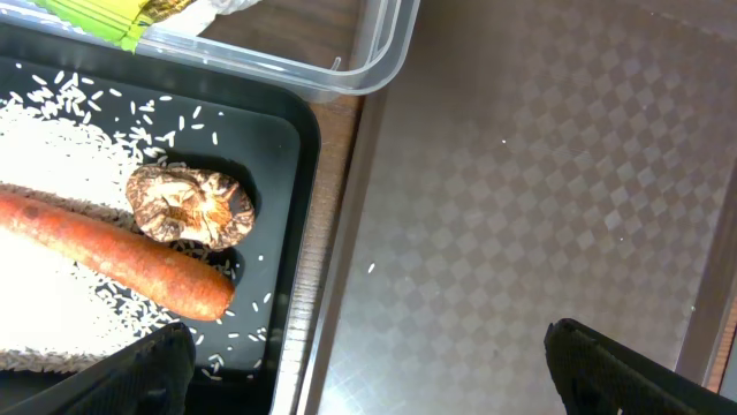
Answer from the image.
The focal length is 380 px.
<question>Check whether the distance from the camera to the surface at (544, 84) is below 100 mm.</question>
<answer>nope</answer>
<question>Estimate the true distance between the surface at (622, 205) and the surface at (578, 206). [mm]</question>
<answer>approx. 35 mm</answer>
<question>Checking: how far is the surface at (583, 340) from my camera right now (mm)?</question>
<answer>approx. 82 mm</answer>
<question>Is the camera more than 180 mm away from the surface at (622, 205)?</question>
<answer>yep</answer>
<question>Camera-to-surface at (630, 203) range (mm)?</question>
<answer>approx. 265 mm</answer>
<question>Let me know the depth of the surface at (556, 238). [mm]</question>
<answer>approx. 258 mm</answer>
